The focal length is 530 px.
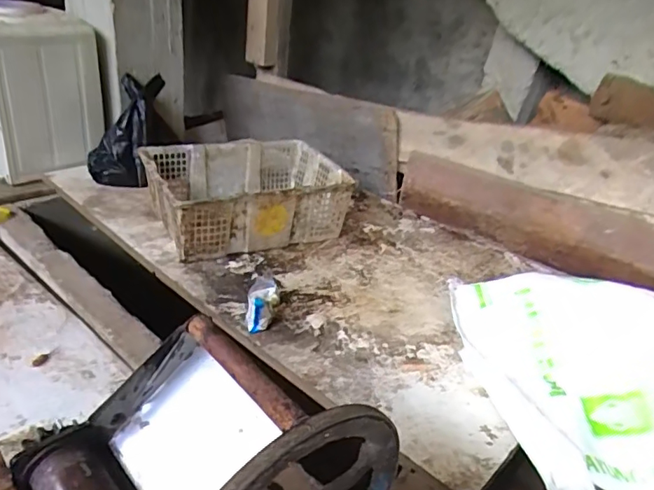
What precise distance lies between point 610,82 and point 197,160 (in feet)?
5.239

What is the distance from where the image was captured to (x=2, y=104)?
139.1 centimetres

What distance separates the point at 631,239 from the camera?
1.302 meters

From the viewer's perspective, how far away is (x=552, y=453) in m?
0.753

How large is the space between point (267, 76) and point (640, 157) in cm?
130.4

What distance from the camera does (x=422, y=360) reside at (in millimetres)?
999

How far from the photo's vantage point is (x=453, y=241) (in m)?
1.454

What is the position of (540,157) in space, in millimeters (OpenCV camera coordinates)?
(561, -229, 1389)

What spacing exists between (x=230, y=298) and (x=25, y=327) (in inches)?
15.30

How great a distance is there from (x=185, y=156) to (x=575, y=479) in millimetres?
1116

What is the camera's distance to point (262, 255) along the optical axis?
1.278 m

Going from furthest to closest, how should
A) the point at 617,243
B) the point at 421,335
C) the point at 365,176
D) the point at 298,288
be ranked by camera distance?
the point at 365,176
the point at 617,243
the point at 298,288
the point at 421,335

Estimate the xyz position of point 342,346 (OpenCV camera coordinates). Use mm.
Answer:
(30, 195, 1012)

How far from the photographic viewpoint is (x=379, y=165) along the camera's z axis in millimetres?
1699

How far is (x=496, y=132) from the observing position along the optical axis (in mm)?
1454

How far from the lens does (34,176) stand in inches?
57.94

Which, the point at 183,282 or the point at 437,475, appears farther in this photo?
the point at 183,282

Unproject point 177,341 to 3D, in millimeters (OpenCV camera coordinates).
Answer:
(-150, 96, 529)

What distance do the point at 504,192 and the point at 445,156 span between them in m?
0.208

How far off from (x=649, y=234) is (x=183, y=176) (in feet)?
3.909

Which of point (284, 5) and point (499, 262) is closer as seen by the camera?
point (499, 262)

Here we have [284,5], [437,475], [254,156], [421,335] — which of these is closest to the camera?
[437,475]

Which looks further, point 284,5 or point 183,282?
point 284,5
